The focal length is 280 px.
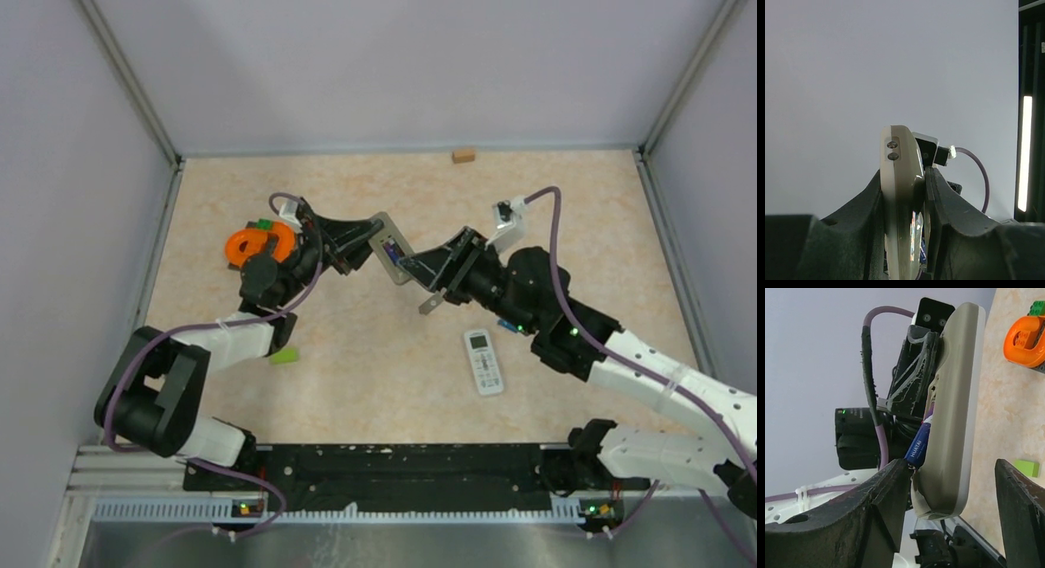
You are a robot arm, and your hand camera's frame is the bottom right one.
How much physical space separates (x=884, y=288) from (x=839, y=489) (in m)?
0.54

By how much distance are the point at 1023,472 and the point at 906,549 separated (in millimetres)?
241

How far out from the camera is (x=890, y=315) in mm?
713

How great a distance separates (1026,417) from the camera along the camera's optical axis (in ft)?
1.65

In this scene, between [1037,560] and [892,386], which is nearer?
[1037,560]

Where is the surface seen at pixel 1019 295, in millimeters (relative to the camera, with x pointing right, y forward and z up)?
(269, 613, 315)

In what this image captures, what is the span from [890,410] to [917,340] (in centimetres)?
6.1

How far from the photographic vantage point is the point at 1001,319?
66.0cm

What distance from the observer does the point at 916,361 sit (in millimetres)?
212

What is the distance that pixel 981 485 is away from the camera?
588 mm

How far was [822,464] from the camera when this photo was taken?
0.73m

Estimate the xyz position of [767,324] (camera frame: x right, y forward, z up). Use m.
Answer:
(-0.287, 0.648, 0.221)

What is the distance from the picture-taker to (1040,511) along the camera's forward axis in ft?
0.24

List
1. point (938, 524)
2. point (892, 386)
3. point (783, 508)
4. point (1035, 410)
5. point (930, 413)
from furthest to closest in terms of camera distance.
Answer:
point (938, 524), point (1035, 410), point (783, 508), point (892, 386), point (930, 413)

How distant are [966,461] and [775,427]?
64.2cm

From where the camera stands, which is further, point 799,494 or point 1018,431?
point 1018,431

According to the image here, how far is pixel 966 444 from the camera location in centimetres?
13.3

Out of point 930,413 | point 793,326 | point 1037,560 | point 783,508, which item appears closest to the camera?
point 1037,560

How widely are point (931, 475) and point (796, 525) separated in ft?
0.25

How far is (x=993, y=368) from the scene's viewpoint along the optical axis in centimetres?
64.2

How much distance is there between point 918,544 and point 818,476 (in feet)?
1.15

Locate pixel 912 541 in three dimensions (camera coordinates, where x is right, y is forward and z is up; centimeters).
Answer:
(1.5, 50.0, -20.3)
